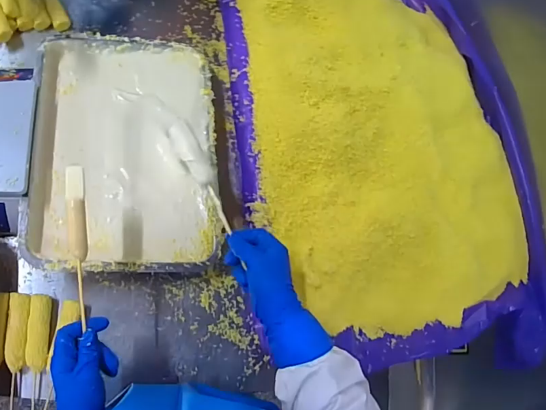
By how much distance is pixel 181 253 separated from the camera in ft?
1.944

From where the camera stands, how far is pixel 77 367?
401 mm

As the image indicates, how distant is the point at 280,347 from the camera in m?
0.497

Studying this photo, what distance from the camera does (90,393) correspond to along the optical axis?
15.69 inches

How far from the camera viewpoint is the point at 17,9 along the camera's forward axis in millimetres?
634

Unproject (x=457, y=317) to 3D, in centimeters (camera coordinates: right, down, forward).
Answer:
(36.7, 21.6, 73.4)

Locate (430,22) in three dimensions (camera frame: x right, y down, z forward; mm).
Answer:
(432, -436, 951)

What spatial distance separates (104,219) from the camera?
0.570m

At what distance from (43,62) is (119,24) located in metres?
0.237

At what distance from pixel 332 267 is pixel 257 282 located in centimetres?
18.6

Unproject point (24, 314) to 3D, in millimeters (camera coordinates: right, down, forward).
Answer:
(-358, 176, 533)

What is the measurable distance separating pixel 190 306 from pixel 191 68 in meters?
0.395

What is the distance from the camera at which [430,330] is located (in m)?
0.691

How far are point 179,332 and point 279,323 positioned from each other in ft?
0.688

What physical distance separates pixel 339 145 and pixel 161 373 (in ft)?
1.531

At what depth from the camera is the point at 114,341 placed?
0.592 meters

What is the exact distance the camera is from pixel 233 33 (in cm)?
74.9
